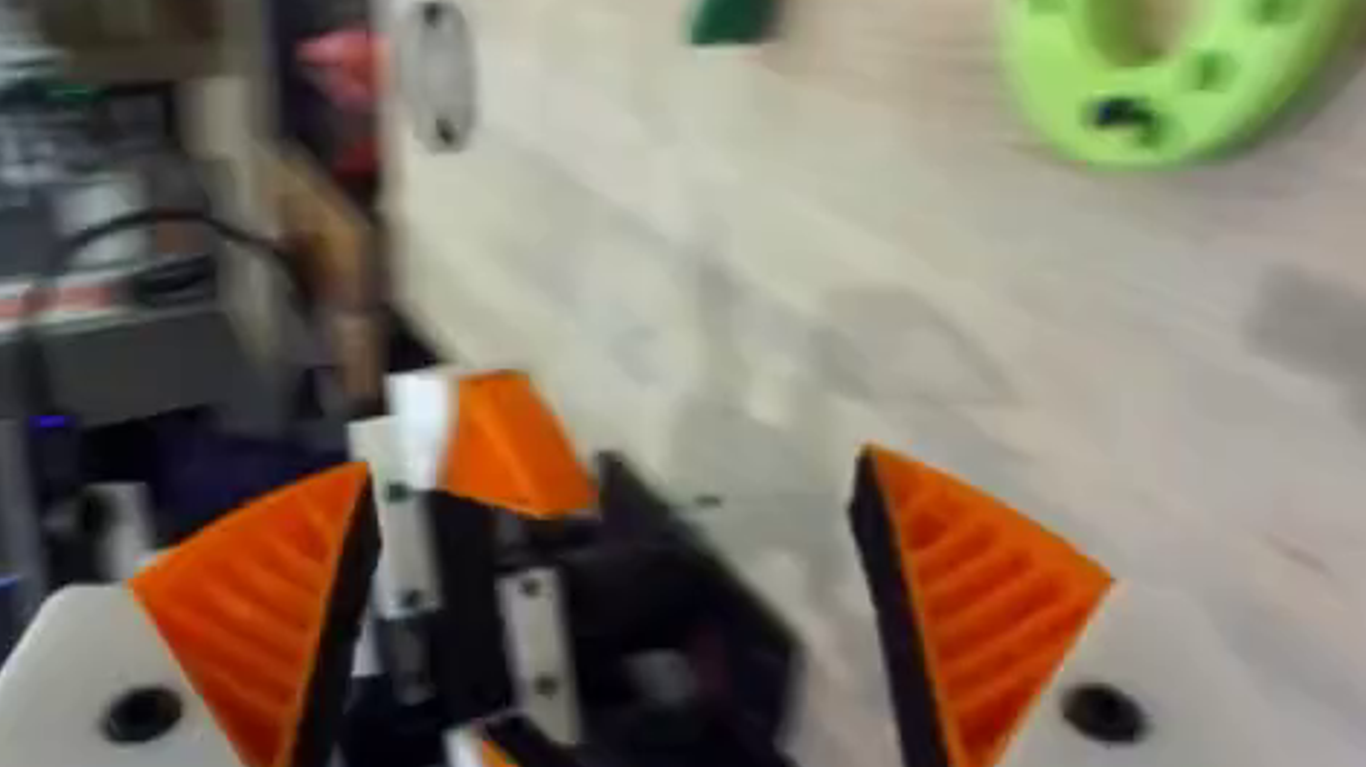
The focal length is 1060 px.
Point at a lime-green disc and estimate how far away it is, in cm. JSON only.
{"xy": [1129, 106], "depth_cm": 27.9}
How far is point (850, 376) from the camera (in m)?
0.434
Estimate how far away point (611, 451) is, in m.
0.653
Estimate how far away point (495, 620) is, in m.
0.404
